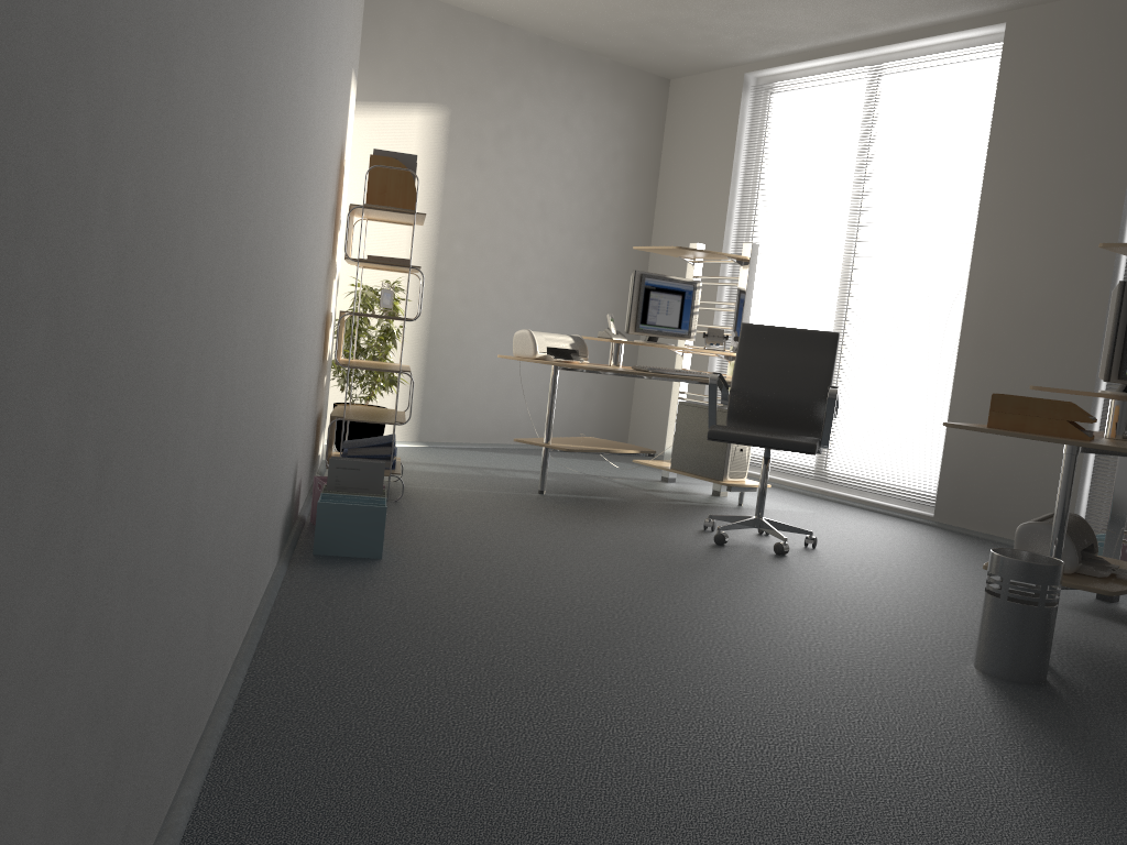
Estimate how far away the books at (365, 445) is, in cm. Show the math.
Endpoints: (341, 452), (395, 445)
Physical span ~ 27.1 cm
Span in the image = sqrt((395 - 341)**2 + (452 - 445)**2) = 54 px
Focal length ~ 980 px
Depth = focal length * physical span / span in the image = 980 * 27.1 / 54 = 491.8 cm
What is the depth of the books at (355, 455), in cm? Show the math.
Endpoints: (340, 457), (394, 458)
Physical span ~ 27.1 cm
Span in the image = sqrt((394 - 340)**2 + (458 - 457)**2) = 54 px
Depth = focal length * physical span / span in the image = 980 * 27.1 / 54 = 491.8 cm
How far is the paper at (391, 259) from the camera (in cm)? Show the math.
Endpoints: (366, 258), (410, 263)
Physical span ~ 22.2 cm
Span in the image = sqrt((410 - 366)**2 + (263 - 258)**2) = 44 px
Depth = focal length * physical span / span in the image = 980 * 22.2 / 44 = 494.5 cm
